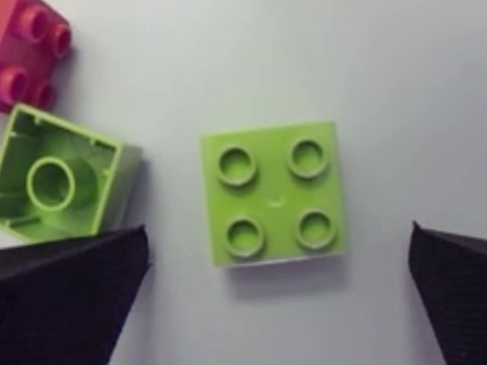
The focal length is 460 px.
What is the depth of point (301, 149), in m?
0.105
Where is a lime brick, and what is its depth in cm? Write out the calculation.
Position in the image: (274, 195)
Edge pixels: (206, 201), (341, 186)
Size in the image = sqrt((341 - 206)^2 + (201 - 186)^2) = 136 px
Real size: about 3.1 cm
Depth = focal length * real size / size in the image = 460 * 3.1 / 136 = 10.5 cm
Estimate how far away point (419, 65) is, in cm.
12.8
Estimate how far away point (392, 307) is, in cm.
12.0
